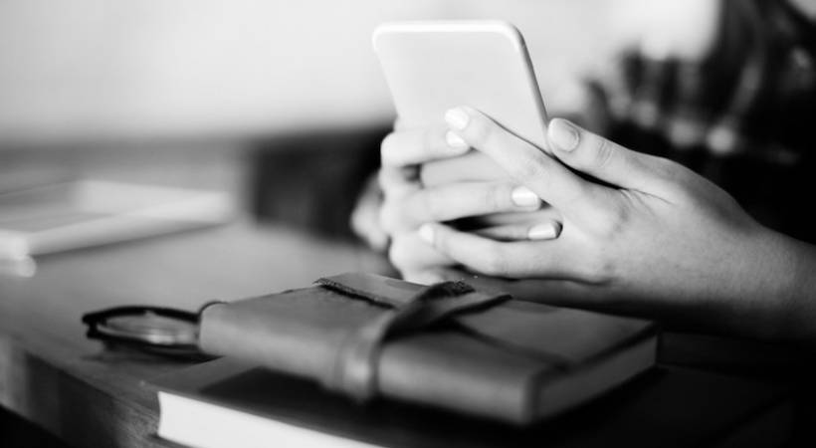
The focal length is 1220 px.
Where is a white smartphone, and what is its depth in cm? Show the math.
Position in the image: (462, 74)
Opposite edges: (374, 46), (543, 104)
Size in pixels = √((543 - 374)² + (104 - 46)²) = 179 px
True size ≈ 8.0 cm
Depth = focal length × true size / size in pixels = 1220 × 8.0 / 179 = 54.5 cm
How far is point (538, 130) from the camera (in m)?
0.544
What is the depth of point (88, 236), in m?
0.815
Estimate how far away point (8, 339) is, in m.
0.572
